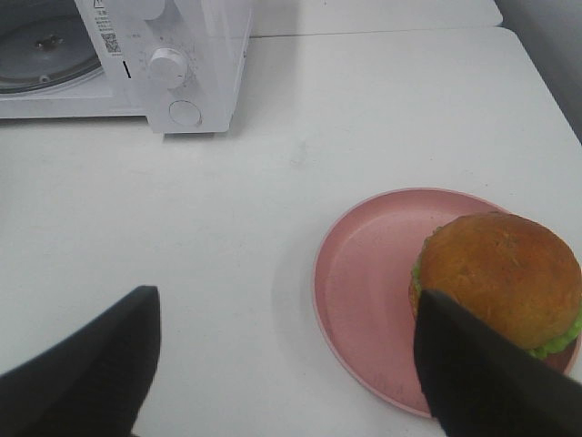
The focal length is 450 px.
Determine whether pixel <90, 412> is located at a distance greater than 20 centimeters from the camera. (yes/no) No.
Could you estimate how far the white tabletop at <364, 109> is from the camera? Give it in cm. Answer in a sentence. The white tabletop at <364, 109> lies at roughly 56.2 centimeters from the camera.
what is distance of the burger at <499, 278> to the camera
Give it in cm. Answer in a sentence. From where the picture was taken, the burger at <499, 278> is about 27.7 centimeters away.
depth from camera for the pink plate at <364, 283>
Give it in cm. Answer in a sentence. In this image, the depth of the pink plate at <364, 283> is roughly 39.4 centimeters.
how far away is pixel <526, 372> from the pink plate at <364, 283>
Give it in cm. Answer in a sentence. distance from the pink plate at <364, 283> to pixel <526, 372> is roughly 31.5 centimeters
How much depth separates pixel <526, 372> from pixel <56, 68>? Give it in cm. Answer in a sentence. Seen from the camera, pixel <56, 68> lies further off than pixel <526, 372> by about 48.1 centimeters.
